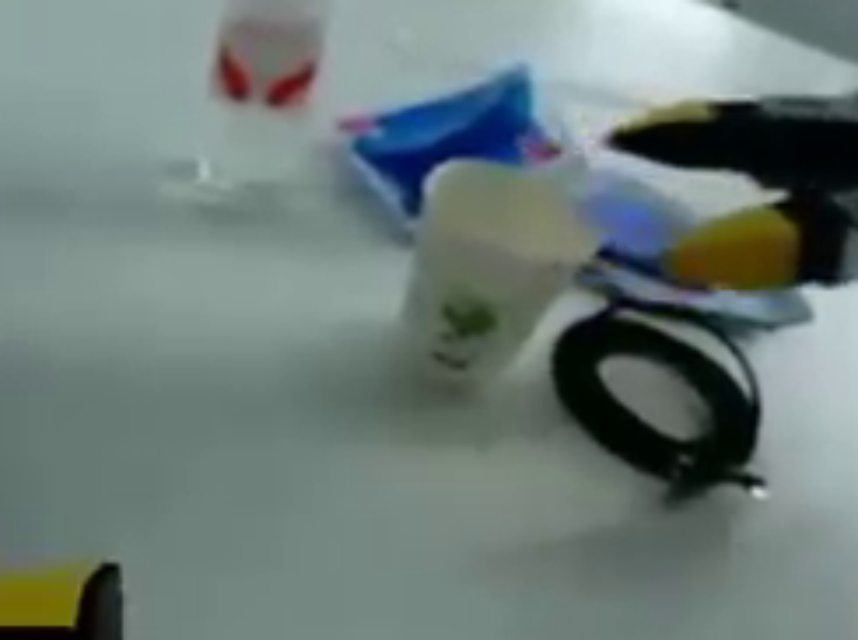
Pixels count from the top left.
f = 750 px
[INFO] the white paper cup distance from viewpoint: 11.1 inches
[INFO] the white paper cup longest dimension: 3.7 inches
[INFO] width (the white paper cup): 2.3 inches
